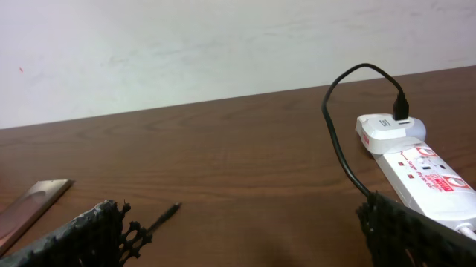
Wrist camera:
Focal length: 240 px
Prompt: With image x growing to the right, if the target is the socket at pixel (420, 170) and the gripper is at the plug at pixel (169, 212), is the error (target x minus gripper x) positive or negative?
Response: positive

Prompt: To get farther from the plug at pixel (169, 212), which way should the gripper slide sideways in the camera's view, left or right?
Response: right

